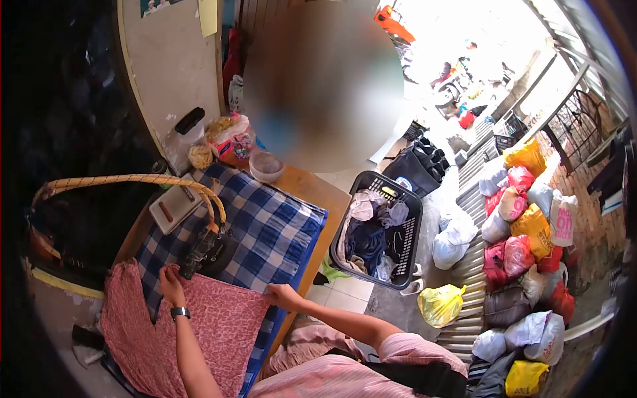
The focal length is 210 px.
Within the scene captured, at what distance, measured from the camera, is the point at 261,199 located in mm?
665

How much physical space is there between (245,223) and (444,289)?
4.832 ft

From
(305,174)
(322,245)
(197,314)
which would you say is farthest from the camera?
(305,174)

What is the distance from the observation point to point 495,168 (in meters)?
1.40

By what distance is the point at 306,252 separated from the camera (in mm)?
629

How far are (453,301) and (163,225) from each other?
5.551 ft

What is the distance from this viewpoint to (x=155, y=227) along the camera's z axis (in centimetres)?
48.3

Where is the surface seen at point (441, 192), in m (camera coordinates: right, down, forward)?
(1.203, 0.003, 1.931)

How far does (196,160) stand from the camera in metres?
0.60

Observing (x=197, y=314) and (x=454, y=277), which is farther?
(x=454, y=277)

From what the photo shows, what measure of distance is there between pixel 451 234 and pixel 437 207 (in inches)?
16.87

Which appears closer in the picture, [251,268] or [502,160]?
[251,268]

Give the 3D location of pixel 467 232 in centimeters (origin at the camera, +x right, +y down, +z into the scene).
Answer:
(117.9, 33.3, 140.0)

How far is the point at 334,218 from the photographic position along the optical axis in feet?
2.38

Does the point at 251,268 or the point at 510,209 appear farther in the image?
the point at 510,209

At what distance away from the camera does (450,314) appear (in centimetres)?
112.2

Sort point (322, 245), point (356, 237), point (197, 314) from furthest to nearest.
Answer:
1. point (356, 237)
2. point (322, 245)
3. point (197, 314)

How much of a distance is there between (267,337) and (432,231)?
5.511 ft

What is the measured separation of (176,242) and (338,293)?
1.07 metres

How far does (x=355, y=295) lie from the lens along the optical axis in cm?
126.1

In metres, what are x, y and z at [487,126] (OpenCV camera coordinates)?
(2.016, -0.835, 1.896)

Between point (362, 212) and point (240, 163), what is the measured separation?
1.938ft

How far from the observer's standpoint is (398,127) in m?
1.62
